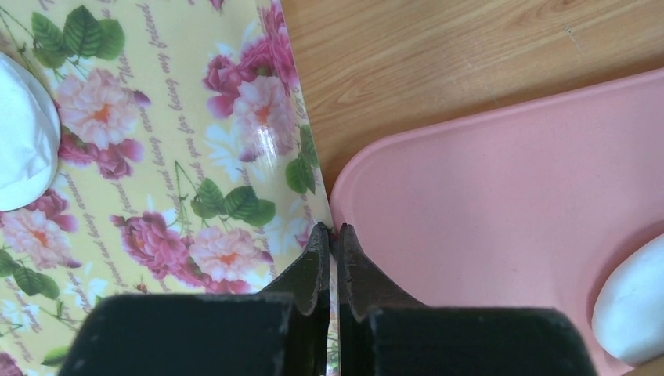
Operator: Moving the dough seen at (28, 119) the greatest distance sideways to touch a side border, which border, left or right, would it touch?
[A] left
[B] right
Robot: B
Operator: To tow the dough further from the centre of the photo, which side of it should the rope be tied to, right or left?
[A] left
[B] right
Robot: A
